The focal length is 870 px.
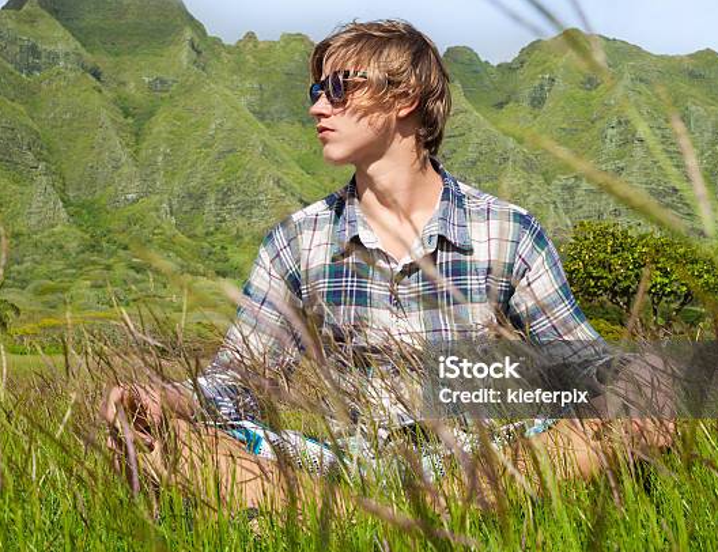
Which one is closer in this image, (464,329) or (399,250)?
(464,329)

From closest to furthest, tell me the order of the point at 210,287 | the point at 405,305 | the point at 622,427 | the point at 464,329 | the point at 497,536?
the point at 210,287
the point at 497,536
the point at 622,427
the point at 464,329
the point at 405,305

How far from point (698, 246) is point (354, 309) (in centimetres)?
221

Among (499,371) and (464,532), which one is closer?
(464,532)

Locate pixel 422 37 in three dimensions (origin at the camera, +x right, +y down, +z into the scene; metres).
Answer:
(0.23, -0.87, 3.17)

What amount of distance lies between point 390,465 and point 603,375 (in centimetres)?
69

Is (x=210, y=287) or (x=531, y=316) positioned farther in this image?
(x=531, y=316)

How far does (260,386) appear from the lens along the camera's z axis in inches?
51.5

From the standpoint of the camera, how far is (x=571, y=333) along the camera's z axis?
2.60m

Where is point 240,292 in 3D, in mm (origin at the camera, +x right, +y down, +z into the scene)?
(-82, 12, 600)

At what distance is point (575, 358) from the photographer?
228 centimetres

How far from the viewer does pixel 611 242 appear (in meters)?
43.7

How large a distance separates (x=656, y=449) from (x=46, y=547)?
3.24ft

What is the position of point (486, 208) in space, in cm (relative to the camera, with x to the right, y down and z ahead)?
(44, -24, 304)

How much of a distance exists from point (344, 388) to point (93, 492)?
521 mm

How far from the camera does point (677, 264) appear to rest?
0.69 meters

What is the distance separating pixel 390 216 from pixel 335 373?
1.74 meters

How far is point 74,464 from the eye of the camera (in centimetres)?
169

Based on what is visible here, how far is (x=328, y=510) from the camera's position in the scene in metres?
0.63

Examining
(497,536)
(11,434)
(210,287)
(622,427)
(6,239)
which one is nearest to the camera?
(210,287)

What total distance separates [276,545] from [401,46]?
2028mm

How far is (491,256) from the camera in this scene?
2894mm

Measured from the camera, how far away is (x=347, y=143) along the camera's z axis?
291 centimetres
